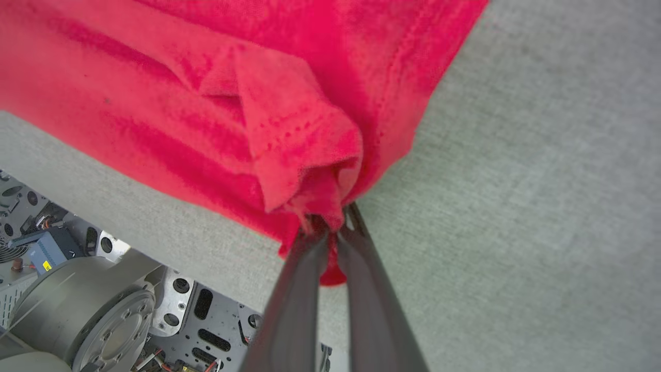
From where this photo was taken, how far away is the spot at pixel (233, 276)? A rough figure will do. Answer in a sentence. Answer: It's roughly 14 cm from the lens.
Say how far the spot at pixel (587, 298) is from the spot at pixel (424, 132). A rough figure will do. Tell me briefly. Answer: Roughly 11 cm in a straight line.
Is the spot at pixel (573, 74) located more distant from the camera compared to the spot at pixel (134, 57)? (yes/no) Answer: no
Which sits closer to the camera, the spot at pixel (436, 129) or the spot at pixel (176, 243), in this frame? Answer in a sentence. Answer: That's the spot at pixel (436, 129).
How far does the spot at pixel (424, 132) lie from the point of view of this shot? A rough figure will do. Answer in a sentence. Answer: The spot at pixel (424, 132) sits about 10 cm away.
